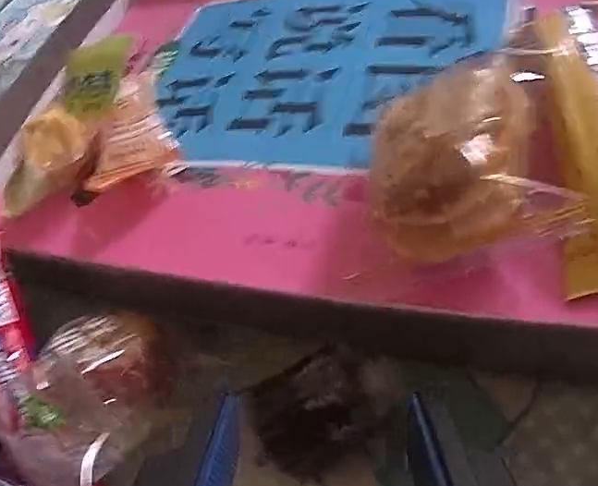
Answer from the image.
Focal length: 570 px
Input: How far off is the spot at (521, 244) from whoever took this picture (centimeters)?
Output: 13 cm
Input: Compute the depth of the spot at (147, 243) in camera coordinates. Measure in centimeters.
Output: 20 cm
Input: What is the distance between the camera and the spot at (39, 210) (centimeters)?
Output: 24 cm
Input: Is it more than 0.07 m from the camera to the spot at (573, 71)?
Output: yes
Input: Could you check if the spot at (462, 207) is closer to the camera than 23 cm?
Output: yes
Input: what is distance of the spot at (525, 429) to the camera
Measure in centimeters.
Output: 13 cm
